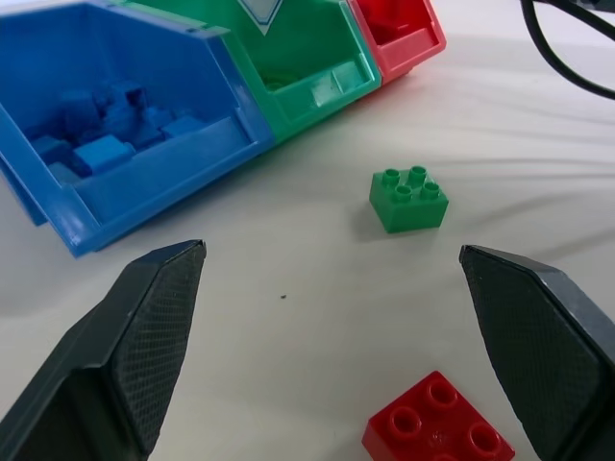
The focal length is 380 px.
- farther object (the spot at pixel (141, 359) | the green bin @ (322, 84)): The green bin @ (322, 84)
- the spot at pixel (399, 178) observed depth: 8.4 inches
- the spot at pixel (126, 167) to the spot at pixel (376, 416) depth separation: 2.4 inches
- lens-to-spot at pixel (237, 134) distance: 8.3 inches
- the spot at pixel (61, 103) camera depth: 9.6 inches
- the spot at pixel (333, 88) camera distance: 10.4 inches
